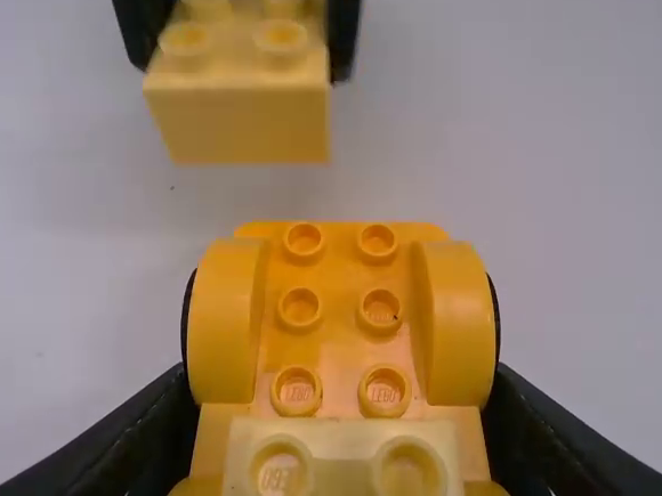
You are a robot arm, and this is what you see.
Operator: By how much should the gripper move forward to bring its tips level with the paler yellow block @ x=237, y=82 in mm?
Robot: around 8 mm
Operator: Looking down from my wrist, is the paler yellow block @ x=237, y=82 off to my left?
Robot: yes
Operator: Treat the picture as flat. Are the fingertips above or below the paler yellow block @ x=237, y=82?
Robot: below
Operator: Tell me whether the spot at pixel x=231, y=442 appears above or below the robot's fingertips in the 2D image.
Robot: below
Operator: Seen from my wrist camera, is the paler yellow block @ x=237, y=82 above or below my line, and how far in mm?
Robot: 62 mm up
